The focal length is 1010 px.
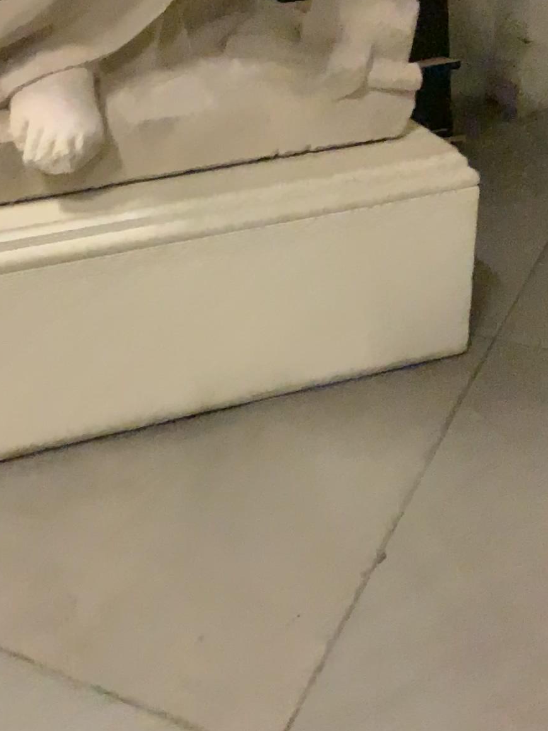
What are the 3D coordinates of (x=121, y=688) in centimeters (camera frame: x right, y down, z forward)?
(-24, 50, 158)

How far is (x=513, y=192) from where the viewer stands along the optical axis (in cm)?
318

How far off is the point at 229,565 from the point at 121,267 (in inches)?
23.9

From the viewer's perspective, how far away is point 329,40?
81.6 inches

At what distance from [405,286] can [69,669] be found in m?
1.08

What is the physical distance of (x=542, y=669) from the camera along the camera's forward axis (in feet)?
5.26

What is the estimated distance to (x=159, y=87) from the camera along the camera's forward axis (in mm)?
1978

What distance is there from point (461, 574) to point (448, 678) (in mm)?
226

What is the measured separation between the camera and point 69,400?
2068mm

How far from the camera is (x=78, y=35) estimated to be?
1.81 m

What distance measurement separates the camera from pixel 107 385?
6.83 ft

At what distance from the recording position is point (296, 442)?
211 centimetres

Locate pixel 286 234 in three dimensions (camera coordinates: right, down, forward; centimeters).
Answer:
(3, -27, 205)

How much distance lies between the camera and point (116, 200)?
6.42 feet

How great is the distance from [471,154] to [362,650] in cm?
227

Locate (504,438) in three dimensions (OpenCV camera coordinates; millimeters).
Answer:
(471, 146, 2096)

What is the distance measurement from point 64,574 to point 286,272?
75 cm
